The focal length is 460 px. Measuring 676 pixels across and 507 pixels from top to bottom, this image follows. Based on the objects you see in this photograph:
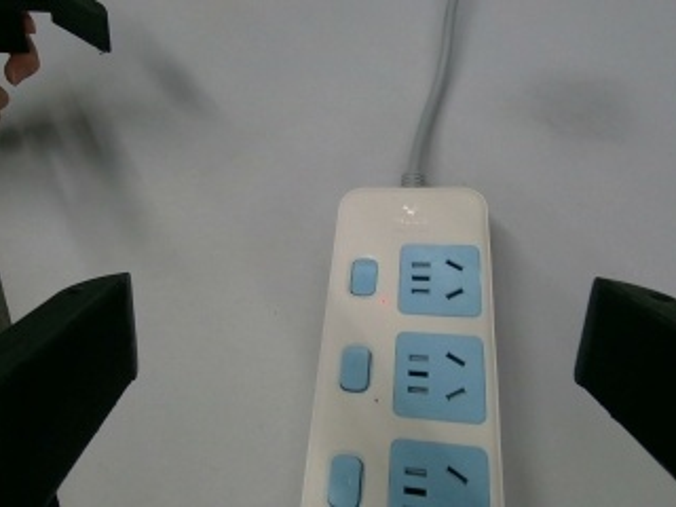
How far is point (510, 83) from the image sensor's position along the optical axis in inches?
11.50

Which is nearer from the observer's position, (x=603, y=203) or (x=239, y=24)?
(x=603, y=203)

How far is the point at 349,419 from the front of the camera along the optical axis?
17.9 centimetres

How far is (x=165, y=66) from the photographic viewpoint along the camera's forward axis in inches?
14.02

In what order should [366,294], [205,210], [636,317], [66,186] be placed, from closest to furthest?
[636,317] → [366,294] → [205,210] → [66,186]

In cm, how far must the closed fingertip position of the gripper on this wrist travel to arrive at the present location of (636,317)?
5.9

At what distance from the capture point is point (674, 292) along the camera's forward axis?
214 mm

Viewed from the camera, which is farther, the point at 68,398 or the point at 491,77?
the point at 491,77

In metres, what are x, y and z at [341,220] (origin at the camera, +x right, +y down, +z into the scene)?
(0.001, -0.016, 0.225)

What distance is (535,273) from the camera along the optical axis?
9.01 inches

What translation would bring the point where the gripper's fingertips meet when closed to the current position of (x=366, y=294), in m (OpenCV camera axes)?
(0.011, 0.012, 0.091)

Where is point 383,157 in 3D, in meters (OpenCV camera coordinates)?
(0.027, -0.057, 0.277)

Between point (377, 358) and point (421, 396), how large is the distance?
0.02m

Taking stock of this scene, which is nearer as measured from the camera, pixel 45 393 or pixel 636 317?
pixel 45 393

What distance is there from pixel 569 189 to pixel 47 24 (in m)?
0.47

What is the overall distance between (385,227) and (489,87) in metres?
0.14

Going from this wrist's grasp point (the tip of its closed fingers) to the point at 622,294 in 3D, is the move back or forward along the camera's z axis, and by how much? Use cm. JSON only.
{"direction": "back", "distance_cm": 2.8}

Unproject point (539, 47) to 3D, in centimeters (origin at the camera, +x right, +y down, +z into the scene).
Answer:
(12.9, -13.3, 30.3)

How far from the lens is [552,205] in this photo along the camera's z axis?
245 mm

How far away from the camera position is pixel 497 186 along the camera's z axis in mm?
256

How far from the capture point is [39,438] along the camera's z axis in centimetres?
5.8

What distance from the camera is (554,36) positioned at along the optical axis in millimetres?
306

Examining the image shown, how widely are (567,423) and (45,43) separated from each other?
49.5cm

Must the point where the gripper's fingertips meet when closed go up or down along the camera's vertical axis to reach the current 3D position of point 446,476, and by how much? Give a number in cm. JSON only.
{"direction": "down", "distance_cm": 7.2}

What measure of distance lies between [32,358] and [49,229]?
0.28m

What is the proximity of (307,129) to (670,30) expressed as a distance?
0.23 m

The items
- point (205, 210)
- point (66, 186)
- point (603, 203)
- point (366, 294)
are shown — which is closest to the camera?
point (366, 294)
